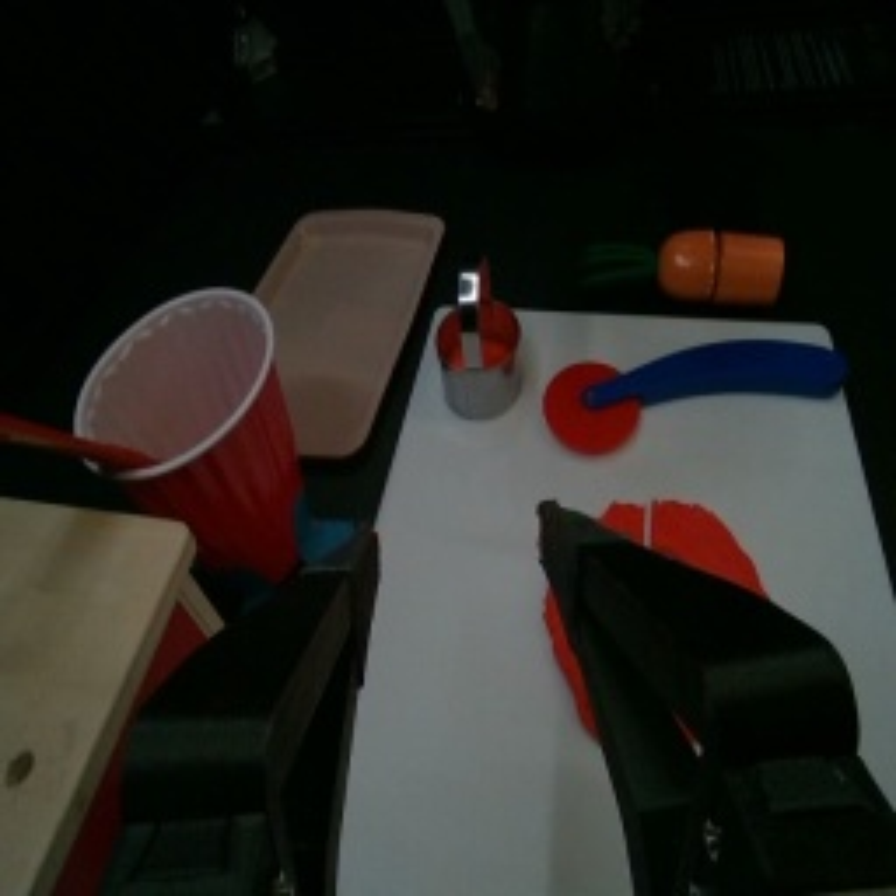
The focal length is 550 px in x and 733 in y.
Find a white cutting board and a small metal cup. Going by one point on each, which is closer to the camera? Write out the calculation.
White cutting board: pixel (474, 771), depth ≈ 23.0 cm
Small metal cup: pixel (477, 351), depth ≈ 29.6 cm
Comparison: 23.0 < 29.6
Answer: white cutting board
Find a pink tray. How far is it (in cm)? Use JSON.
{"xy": [344, 292], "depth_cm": 40.7}
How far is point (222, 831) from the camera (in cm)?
6.9
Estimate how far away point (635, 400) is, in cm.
30.6
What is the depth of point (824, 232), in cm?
35.6
